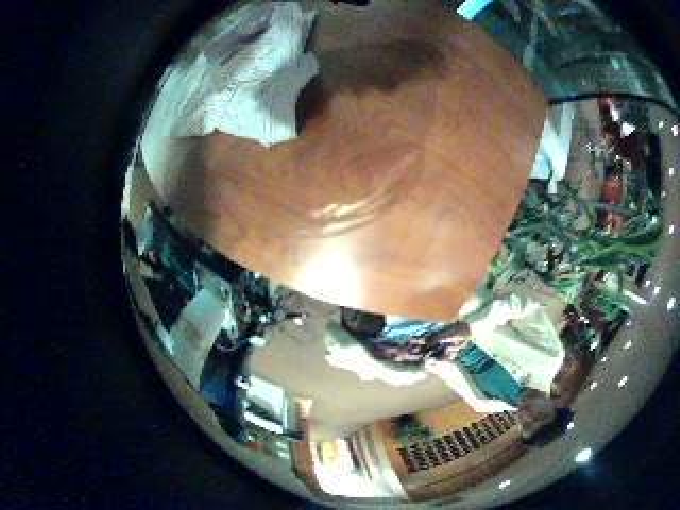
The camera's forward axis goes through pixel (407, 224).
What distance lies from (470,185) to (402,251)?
150 mm

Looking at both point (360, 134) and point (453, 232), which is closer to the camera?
point (360, 134)

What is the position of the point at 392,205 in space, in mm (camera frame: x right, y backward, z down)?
(-22, -215, -27)

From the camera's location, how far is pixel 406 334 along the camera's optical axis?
43.5 centimetres

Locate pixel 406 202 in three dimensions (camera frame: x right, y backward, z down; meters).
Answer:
(-0.002, -0.220, -0.030)

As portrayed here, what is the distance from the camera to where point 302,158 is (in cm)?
16.6

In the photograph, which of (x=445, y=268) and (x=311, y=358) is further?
(x=311, y=358)

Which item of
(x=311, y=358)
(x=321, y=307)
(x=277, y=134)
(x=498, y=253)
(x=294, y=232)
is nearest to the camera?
(x=277, y=134)

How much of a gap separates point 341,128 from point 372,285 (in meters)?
0.23

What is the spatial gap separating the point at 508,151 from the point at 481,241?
17.6cm

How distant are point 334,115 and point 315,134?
0.111 feet

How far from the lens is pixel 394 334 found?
0.43 metres

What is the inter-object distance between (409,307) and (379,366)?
0.29 m

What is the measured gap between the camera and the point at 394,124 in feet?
0.62

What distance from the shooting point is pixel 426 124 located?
19.9 centimetres

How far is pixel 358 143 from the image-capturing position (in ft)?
0.60

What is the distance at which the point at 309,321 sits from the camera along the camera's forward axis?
1012mm

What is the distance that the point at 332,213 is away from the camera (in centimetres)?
19.4

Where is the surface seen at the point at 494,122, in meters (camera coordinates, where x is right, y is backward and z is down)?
(0.150, -0.227, -0.179)

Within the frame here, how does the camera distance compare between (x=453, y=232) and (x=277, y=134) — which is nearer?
(x=277, y=134)

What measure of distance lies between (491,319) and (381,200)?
61.7 centimetres

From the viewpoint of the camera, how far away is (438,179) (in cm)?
22.5

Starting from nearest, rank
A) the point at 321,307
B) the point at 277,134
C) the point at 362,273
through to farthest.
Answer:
the point at 277,134
the point at 362,273
the point at 321,307
